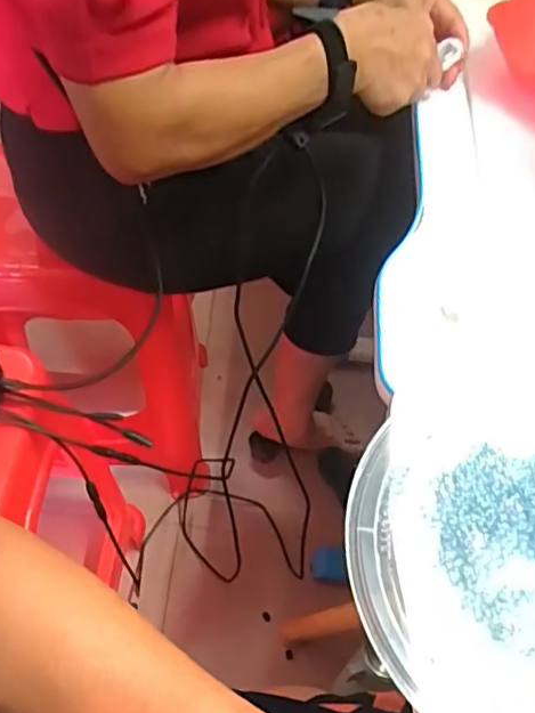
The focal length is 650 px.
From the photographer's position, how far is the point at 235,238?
2.450ft

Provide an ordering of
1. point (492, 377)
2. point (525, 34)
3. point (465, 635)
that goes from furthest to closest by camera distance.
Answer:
point (525, 34), point (492, 377), point (465, 635)

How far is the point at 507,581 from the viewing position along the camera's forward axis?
328 mm

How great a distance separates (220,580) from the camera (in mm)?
1034

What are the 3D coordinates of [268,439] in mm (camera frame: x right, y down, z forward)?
(2, 162, 1202)

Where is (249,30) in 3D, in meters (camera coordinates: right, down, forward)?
(-0.020, -0.307, 0.732)

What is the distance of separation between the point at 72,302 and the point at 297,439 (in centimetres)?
49.2

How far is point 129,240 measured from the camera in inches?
30.07

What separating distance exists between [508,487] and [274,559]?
0.774 metres

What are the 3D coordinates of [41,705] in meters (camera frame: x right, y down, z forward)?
(-0.097, 0.150, 0.249)

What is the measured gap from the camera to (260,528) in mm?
1111

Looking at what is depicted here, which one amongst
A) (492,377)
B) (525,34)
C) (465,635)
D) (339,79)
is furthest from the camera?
(525,34)

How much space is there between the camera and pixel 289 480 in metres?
1.181

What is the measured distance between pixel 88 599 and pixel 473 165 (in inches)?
22.63

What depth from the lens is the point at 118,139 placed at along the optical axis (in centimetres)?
57.4

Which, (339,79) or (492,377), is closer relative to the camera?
(492,377)

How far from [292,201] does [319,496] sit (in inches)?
23.37

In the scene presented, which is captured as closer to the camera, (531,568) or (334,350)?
(531,568)

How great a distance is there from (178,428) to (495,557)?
27.93 inches

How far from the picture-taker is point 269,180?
0.687m

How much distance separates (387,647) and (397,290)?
324 mm

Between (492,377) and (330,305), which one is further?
(330,305)

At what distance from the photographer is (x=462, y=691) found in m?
0.292
